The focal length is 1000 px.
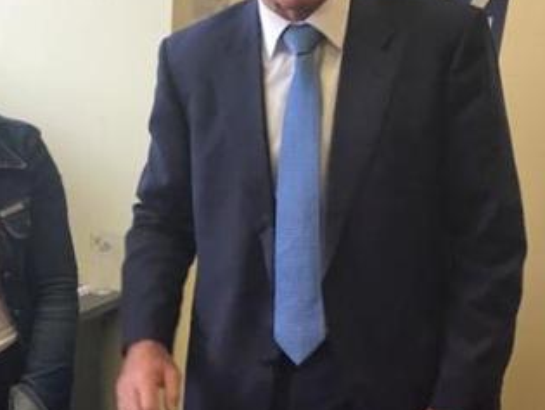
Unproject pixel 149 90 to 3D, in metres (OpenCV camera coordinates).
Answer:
(-0.31, -0.29, 2.53)

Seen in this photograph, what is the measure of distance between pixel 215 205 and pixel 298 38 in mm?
274

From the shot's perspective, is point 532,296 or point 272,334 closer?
point 272,334

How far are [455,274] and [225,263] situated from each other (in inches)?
13.2

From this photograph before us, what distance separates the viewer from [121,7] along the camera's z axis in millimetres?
2529

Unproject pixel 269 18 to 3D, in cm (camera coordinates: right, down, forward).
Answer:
(-1, -28, 151)

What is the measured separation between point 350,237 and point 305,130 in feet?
0.55

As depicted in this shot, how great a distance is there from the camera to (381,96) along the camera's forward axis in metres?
1.42

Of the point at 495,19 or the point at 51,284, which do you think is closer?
the point at 51,284

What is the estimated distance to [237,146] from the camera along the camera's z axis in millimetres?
1480

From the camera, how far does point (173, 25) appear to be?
244 centimetres

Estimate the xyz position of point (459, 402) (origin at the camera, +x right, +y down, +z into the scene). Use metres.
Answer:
(0.26, 0.28, 1.42)

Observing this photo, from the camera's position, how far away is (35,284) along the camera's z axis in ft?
5.54

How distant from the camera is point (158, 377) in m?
1.50

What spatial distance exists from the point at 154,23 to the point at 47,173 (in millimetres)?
879

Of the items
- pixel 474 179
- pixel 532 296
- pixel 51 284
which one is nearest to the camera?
pixel 474 179

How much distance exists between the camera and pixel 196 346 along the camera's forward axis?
1.57 metres

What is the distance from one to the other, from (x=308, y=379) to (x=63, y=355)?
46 centimetres

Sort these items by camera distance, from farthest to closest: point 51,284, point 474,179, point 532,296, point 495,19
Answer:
point 532,296, point 495,19, point 51,284, point 474,179

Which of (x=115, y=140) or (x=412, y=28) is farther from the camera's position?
(x=115, y=140)

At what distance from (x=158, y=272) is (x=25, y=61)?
135cm

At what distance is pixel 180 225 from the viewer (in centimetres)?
165

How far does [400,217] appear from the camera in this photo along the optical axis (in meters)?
1.42
